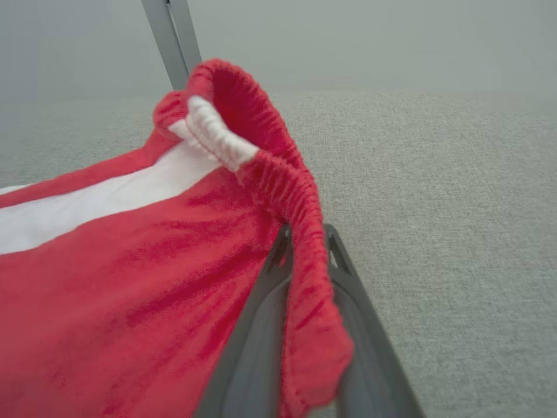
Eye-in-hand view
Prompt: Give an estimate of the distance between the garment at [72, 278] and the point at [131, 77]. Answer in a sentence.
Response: The estimated distance from the point at [131, 77] to the garment at [72, 278] is 57.1 centimeters.

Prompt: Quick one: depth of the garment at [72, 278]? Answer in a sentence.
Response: The garment at [72, 278] is at a depth of 14.1 centimeters.

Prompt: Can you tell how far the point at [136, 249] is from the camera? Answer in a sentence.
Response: The distance from the camera to the point at [136, 249] comes out to 14.4 centimeters.

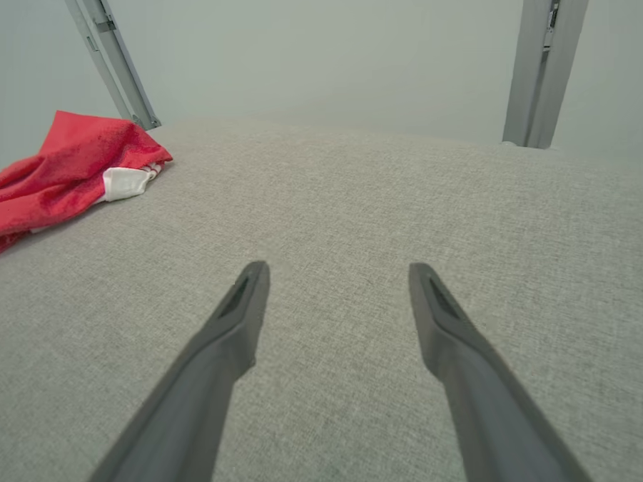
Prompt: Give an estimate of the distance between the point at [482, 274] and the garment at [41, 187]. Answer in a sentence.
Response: The estimated distance from the garment at [41, 187] to the point at [482, 274] is 36.3 centimeters.

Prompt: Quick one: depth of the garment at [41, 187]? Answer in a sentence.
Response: The garment at [41, 187] is at a depth of 31.1 centimeters.

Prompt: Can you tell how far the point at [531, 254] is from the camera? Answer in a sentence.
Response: The distance from the camera to the point at [531, 254] comes out to 19.9 centimeters.

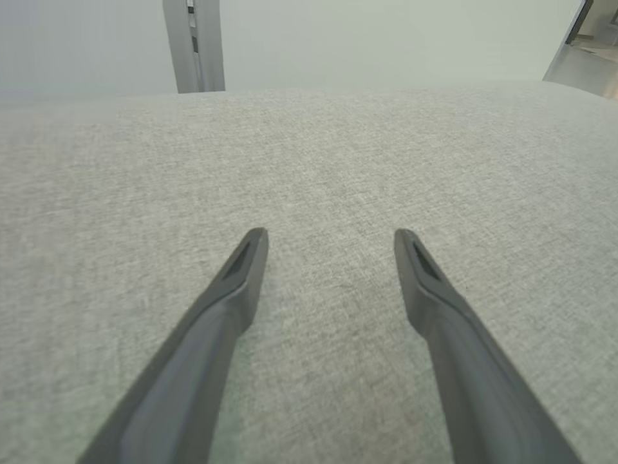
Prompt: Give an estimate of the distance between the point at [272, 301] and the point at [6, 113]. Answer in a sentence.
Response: The estimated distance from the point at [6, 113] to the point at [272, 301] is 22.0 centimeters.

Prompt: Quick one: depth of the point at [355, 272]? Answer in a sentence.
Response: The point at [355, 272] is at a depth of 11.4 centimeters.

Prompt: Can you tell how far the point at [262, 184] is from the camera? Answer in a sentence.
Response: The distance from the camera to the point at [262, 184] comes out to 14.8 centimeters.

